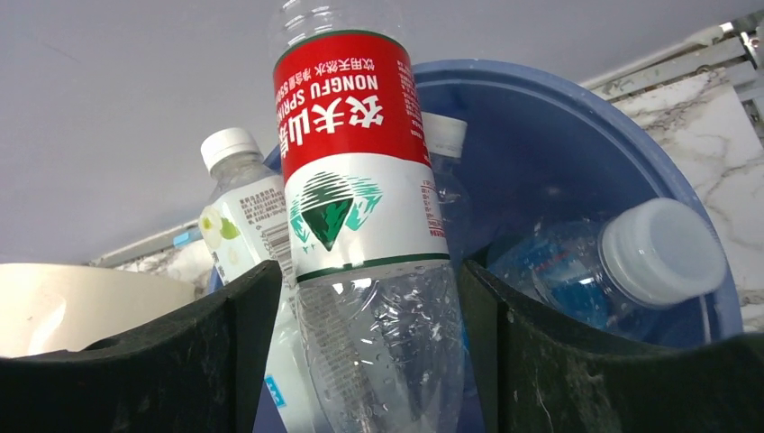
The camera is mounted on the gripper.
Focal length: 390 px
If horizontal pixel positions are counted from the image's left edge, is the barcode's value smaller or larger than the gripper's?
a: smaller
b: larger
a
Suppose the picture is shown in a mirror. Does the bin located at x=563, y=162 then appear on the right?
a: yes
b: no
b
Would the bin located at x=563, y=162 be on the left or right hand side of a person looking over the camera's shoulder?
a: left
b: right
b
